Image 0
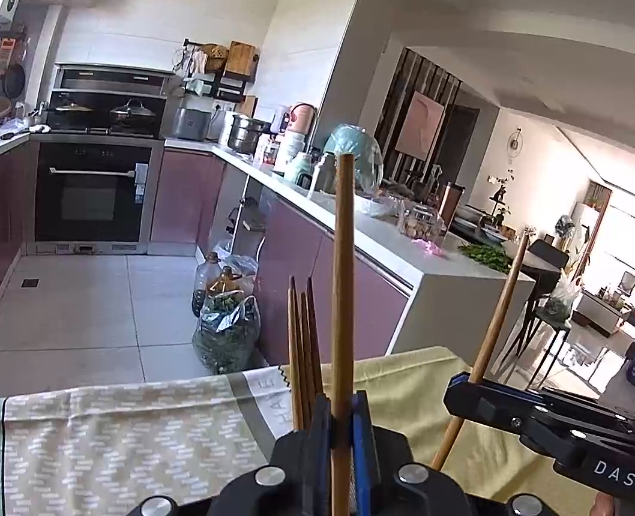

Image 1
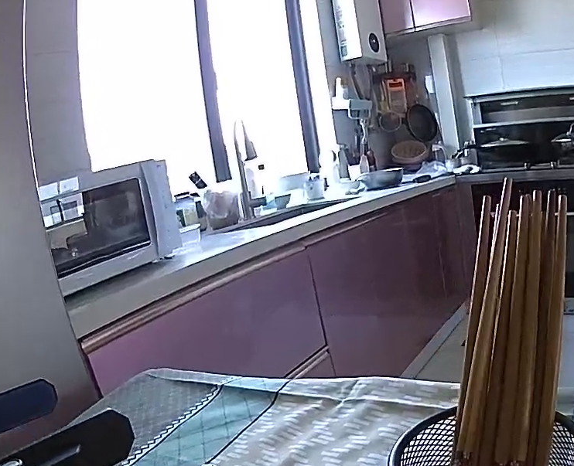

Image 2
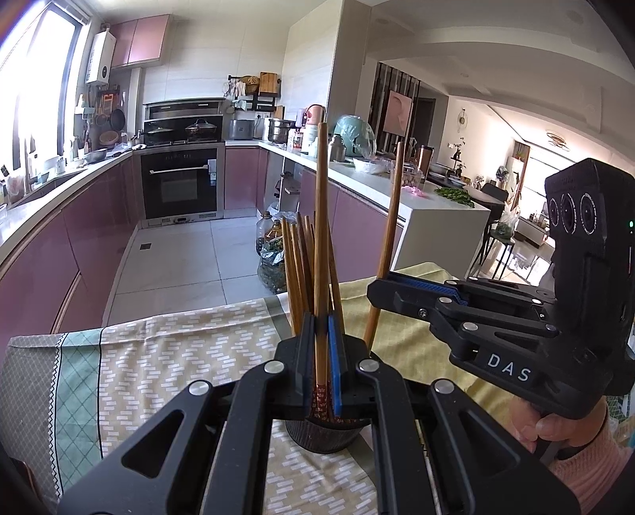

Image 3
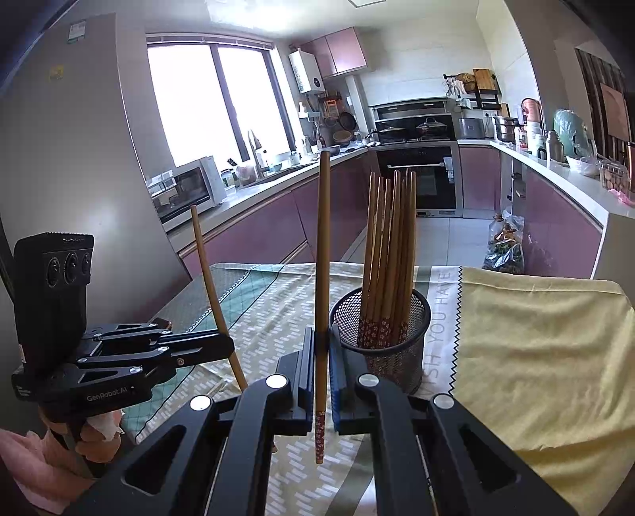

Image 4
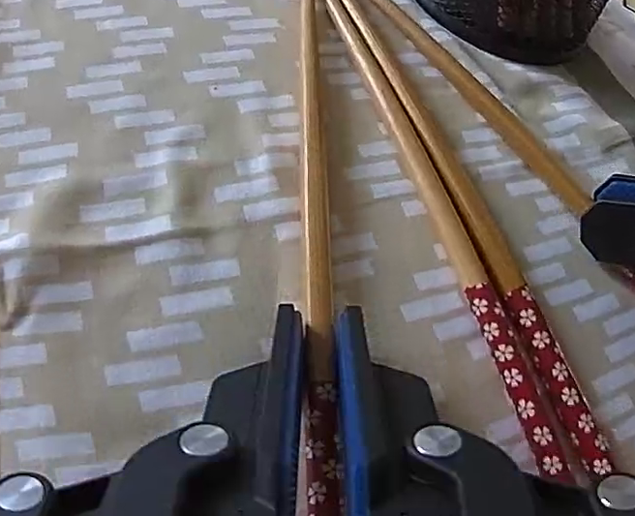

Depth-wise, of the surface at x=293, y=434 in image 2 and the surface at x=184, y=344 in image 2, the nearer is the surface at x=293, y=434 in image 2.
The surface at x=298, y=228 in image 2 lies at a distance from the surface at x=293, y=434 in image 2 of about 20 cm.
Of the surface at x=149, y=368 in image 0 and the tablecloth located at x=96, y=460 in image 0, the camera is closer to the tablecloth located at x=96, y=460 in image 0.
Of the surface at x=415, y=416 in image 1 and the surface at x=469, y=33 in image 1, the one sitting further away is the surface at x=469, y=33 in image 1.
